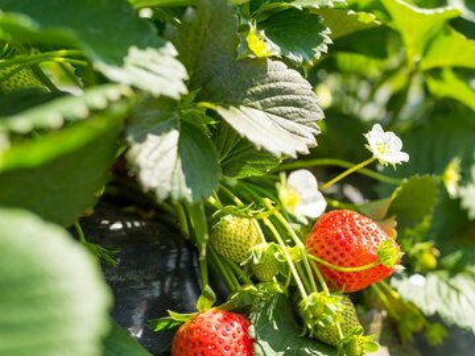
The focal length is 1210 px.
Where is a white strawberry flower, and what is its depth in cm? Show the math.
Pixel: (302, 195)
Edge pixels: (289, 176), (316, 216)
Apparent size = √((316 − 289)² + (216 − 176)²) = 48 px
Physical size ≈ 1.8 cm
Distance = focal length × physical size ÷ apparent size = 1210 × 1.8 ÷ 48 = 45.4 cm
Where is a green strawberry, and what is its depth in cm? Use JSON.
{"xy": [347, 330], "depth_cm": 47.1}
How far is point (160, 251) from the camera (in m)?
0.495
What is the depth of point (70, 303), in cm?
34.8
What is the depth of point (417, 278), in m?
0.526
